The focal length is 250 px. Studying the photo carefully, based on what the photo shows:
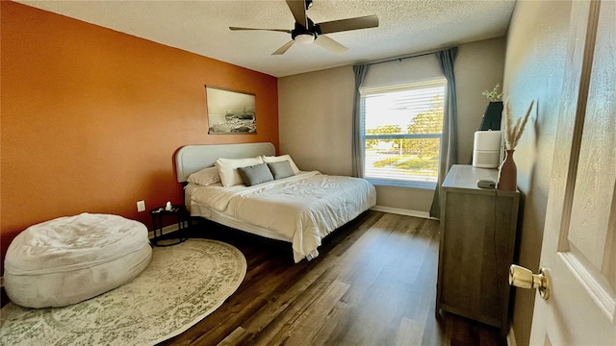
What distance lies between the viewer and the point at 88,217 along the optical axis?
2.47m

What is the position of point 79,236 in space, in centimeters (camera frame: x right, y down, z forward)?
(-203, 57, 220)

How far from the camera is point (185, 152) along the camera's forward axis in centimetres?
349

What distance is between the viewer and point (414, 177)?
3.91 m

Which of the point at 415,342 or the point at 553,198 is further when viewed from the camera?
the point at 415,342

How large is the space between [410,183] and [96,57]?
14.2ft

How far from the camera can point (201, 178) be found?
3406 millimetres

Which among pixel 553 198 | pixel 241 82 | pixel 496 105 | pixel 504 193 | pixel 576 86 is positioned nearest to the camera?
pixel 576 86

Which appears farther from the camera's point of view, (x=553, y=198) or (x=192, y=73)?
(x=192, y=73)

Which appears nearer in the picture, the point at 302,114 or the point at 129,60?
the point at 129,60

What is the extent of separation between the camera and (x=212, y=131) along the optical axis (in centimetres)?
388

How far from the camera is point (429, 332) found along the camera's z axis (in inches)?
63.5

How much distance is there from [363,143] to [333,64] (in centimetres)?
143

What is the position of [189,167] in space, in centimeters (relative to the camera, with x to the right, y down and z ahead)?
(-170, -8, 355)

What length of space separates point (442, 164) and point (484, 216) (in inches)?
88.6

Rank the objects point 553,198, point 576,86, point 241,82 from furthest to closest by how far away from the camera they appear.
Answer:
point 241,82
point 553,198
point 576,86

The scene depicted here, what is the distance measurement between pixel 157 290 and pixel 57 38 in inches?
102

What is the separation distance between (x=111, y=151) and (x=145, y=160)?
374mm

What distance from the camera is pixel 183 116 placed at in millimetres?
3492

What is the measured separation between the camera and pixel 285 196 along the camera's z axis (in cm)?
281

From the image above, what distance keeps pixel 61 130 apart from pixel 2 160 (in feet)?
1.59

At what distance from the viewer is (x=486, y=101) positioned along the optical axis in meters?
3.29

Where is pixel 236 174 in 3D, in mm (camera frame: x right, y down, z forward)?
(-1011, 20, 3494)
